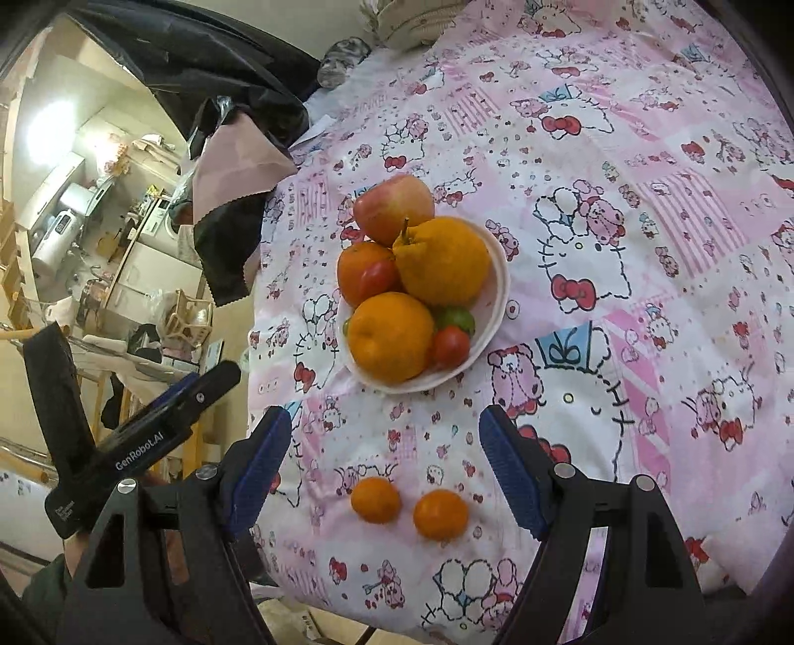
Would the gripper, opening to 0.06m, be too small for the smaller red fruit at pixel 450,343? Answer yes or no.

No

Along the camera's axes, how far is it from the smaller red fruit at pixel 450,343 to the bowl at pixel 492,301 in each of left/right, up/down and forward/back? I need it in m.

Right by 0.043m, up by 0.036m, forward by 0.021m

